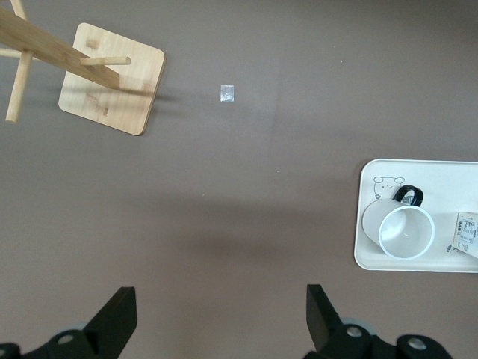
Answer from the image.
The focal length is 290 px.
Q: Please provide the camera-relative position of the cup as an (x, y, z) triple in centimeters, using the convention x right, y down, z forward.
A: (31.4, 8.9, 56.2)
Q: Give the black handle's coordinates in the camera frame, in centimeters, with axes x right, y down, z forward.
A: (30.1, 1.1, 52.7)
